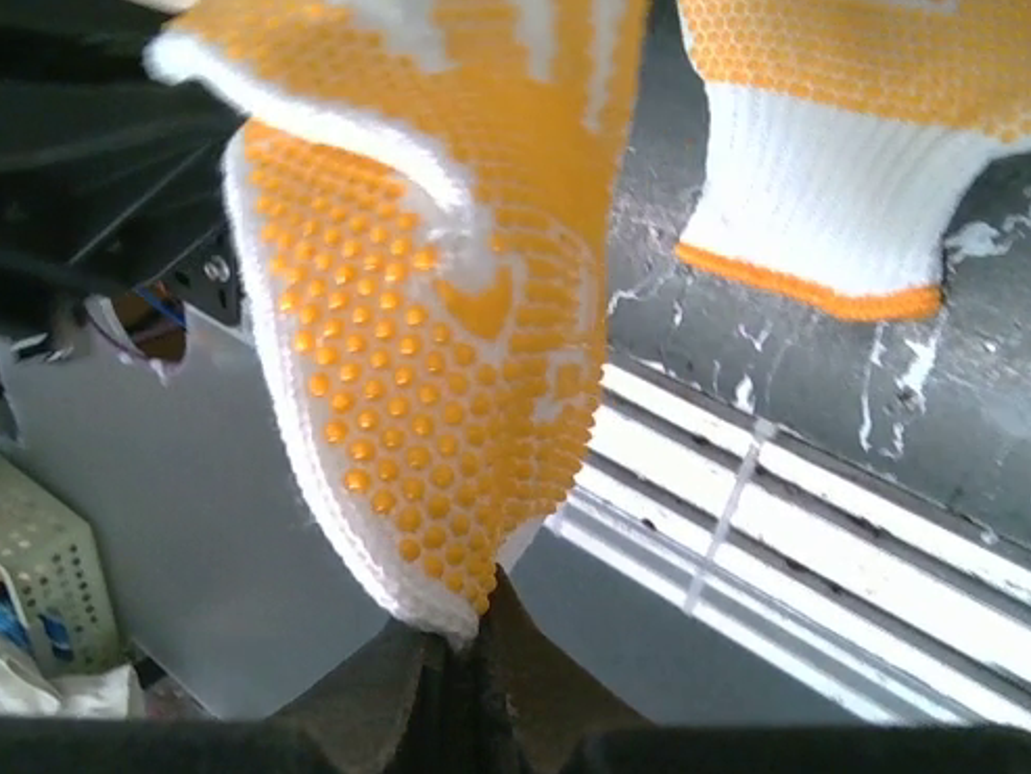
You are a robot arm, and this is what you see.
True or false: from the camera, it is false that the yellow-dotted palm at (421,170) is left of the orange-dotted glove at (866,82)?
false

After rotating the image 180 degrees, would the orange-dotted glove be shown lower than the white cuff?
yes

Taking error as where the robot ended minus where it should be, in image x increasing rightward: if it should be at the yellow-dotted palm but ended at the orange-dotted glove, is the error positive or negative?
positive

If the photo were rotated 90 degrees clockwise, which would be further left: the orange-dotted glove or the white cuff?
the white cuff

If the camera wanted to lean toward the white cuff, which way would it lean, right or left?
right

